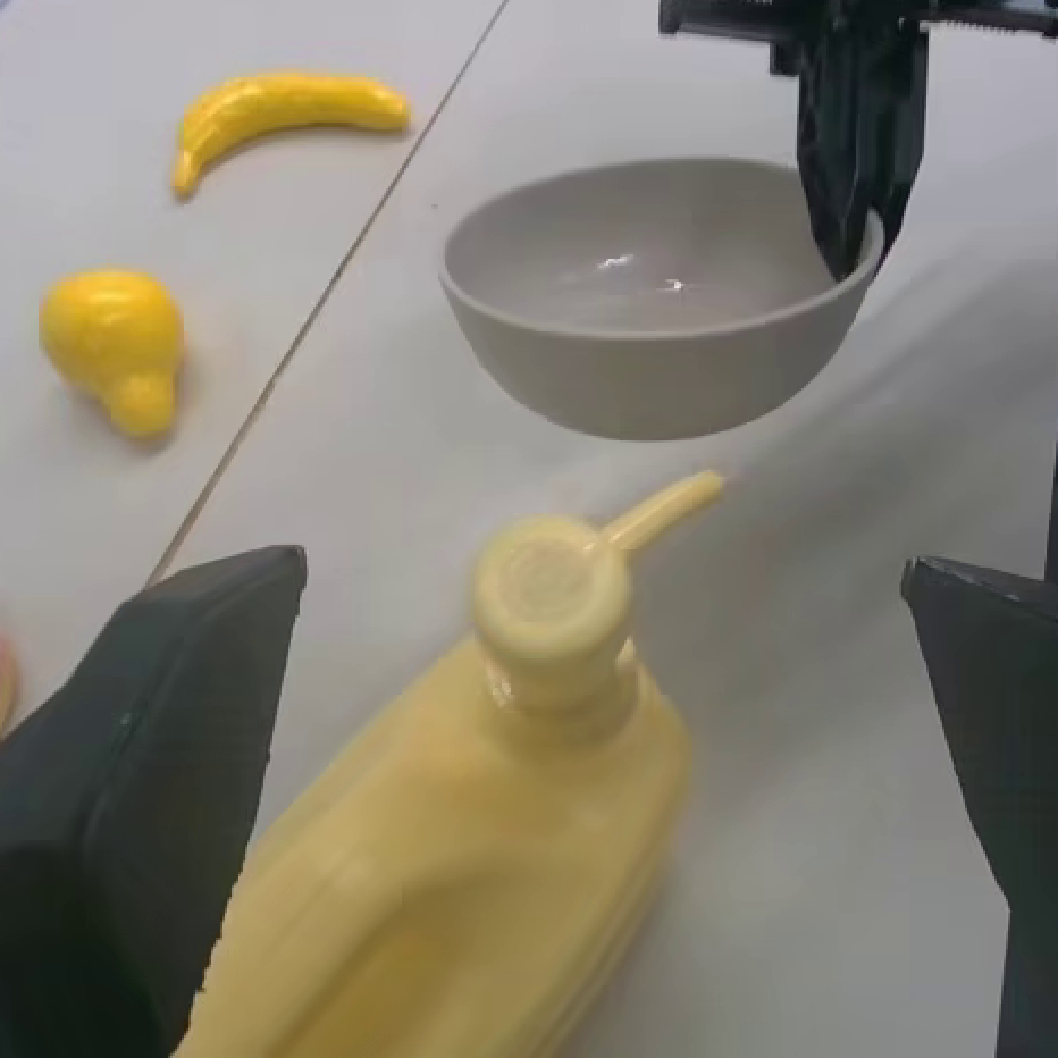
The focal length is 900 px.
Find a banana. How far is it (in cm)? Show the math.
Location: (241, 110)
Opposite edges: (178, 148), (381, 84)
Size in the image = sqrt((381 - 178)**2 + (148 - 84)**2) = 213 px
Physical size ~ 11.4 cm
Depth = focal length * physical size / size in the image = 900 * 11.4 / 213 = 48.2 cm
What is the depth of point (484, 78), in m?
0.513
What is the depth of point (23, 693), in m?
0.320
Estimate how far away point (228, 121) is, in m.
0.479
